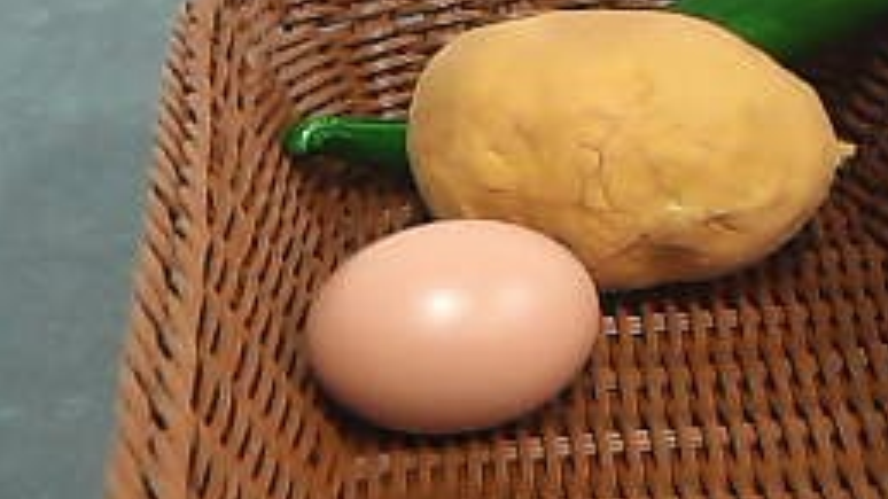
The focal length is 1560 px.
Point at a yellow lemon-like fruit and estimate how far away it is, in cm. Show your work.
Position in the image: (645, 139)
Edges: (432, 58), (806, 218)
Size in the image = √((806 − 432)² + (218 − 58)²) = 407 px
Real size ≈ 8.9 cm
Distance = focal length × real size / size in the image = 1560 × 8.9 / 407 = 34.1 cm
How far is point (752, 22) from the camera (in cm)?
37.7
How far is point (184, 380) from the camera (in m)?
0.263
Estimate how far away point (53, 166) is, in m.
0.482
